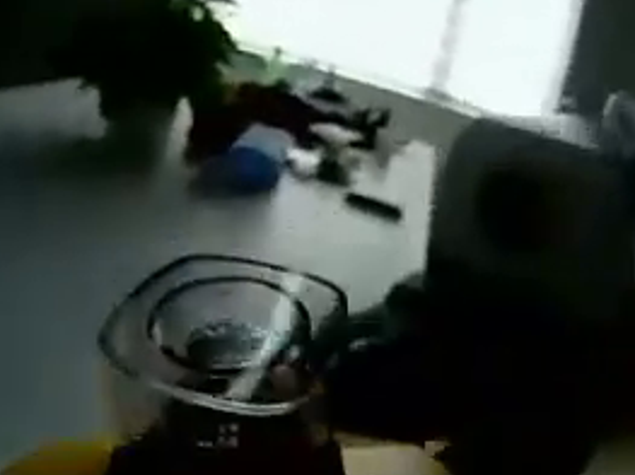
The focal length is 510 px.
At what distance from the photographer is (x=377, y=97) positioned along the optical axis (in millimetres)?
2204

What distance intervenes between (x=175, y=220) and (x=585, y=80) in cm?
200.8

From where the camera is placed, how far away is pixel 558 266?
4.92 inches

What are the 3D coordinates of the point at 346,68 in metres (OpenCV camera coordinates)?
(0.150, -0.750, 2.220)

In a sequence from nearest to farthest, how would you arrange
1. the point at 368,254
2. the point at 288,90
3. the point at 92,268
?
the point at 92,268
the point at 368,254
the point at 288,90

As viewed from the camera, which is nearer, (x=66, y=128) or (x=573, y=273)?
(x=573, y=273)

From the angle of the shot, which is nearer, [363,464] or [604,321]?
[363,464]

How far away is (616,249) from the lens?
11.3cm

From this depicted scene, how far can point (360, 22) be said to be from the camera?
7.050 feet

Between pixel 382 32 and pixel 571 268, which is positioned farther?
pixel 382 32

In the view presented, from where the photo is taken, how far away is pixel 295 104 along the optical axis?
135.2 cm

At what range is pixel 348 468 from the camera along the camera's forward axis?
0.096m

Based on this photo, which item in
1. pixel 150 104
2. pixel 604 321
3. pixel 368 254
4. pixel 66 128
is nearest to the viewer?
pixel 604 321

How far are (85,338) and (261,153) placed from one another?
0.560m

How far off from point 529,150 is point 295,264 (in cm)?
60.5

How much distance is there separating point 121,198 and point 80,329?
13.38 inches

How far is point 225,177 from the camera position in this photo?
3.072 ft

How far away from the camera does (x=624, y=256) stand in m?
0.112

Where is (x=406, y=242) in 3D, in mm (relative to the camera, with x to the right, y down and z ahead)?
(162, 9, 918)

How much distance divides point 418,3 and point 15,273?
2046 millimetres

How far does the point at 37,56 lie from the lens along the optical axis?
2.386 m

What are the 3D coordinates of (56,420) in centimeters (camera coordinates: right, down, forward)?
(-20.2, 15.1, 35.3)

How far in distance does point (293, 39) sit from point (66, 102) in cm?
130.5
